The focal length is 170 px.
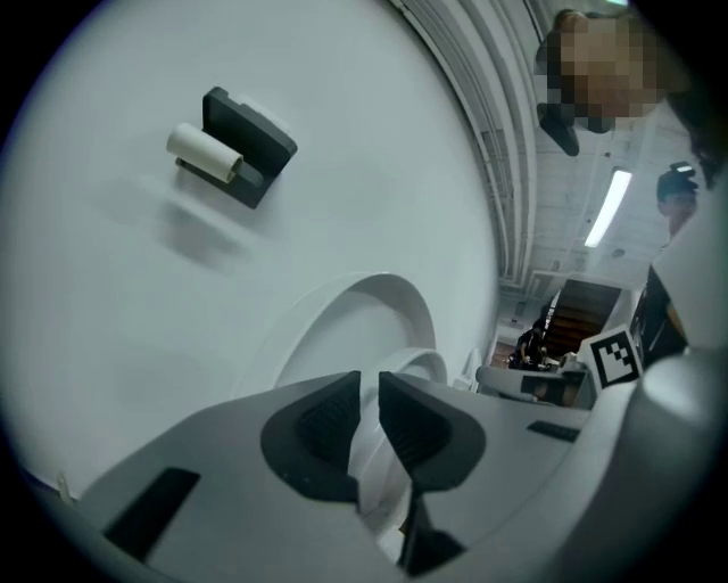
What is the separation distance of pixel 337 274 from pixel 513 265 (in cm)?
351.7

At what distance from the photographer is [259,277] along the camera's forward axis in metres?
0.28

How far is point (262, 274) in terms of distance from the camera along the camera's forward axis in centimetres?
28.3

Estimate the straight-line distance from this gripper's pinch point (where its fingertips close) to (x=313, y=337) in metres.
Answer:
0.07

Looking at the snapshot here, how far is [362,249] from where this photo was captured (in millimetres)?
442

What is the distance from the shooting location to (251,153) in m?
0.20

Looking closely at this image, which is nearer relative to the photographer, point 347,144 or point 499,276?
point 347,144

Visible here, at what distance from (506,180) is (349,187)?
1.95 m

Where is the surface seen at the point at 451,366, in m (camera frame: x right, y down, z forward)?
(0.697, 0.627, 1.273)

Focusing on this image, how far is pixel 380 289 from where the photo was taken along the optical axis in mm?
217

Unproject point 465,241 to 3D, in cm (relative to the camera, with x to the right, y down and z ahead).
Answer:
(68.8, -33.7, 107.6)

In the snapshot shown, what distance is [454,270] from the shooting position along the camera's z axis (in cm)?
96.5

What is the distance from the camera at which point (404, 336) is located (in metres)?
0.28

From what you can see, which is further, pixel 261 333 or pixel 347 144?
pixel 347 144

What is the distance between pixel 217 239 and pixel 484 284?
2199 millimetres

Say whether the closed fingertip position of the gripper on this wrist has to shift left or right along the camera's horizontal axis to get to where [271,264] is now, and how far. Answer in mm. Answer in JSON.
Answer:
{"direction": "left", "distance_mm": 185}

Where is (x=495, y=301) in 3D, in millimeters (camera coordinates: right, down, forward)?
(2584, 218, 2986)

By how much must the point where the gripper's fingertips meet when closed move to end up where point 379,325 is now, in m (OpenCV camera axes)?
(0.009, -0.005, 0.123)

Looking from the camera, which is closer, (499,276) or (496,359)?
(499,276)

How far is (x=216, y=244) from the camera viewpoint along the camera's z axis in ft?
0.73

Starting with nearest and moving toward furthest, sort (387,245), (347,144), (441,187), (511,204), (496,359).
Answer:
(347,144) < (387,245) < (441,187) < (511,204) < (496,359)

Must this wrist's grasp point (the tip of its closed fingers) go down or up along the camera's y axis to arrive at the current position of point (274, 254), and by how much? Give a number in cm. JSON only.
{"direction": "up", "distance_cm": 12.0}

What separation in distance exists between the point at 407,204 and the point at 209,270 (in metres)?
0.58

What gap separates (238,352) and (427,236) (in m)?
0.72

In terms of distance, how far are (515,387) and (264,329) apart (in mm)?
386

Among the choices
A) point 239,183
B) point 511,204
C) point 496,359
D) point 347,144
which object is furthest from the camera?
point 496,359

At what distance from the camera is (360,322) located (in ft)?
0.67
